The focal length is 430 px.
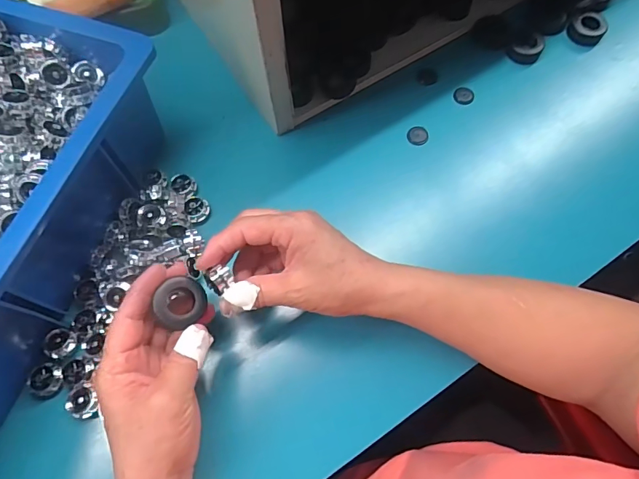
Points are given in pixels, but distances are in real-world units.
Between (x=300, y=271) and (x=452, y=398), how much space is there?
0.255 m

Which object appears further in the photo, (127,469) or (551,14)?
(551,14)

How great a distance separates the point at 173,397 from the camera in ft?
0.894

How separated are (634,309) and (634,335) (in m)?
0.019

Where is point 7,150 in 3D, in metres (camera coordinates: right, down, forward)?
(-0.253, -0.072, 0.353)

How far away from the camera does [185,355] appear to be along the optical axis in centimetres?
29.8

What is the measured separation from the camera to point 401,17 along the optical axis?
0.493 meters

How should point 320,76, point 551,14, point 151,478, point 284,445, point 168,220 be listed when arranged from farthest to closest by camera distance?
point 551,14 > point 320,76 > point 168,220 > point 284,445 > point 151,478

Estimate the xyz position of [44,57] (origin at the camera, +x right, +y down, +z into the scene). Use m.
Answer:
(-0.234, -0.154, 0.370)

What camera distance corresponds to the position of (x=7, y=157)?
35.1cm

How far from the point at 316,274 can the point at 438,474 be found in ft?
0.559

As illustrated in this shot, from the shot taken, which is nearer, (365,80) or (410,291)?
(410,291)

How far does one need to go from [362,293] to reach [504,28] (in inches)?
16.01

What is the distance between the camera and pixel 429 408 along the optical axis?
1.443ft

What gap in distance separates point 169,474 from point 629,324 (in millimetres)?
322

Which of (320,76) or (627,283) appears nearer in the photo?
(320,76)

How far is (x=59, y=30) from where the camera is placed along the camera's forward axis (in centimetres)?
38.2

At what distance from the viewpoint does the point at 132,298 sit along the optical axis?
0.298 m

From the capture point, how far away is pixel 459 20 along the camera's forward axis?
51.4 cm

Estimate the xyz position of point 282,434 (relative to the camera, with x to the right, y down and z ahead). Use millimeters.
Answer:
(-30, 161, 359)

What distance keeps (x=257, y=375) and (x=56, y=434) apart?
0.568ft

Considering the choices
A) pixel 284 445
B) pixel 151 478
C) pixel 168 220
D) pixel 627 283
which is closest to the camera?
pixel 151 478

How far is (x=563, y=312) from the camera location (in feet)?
1.017
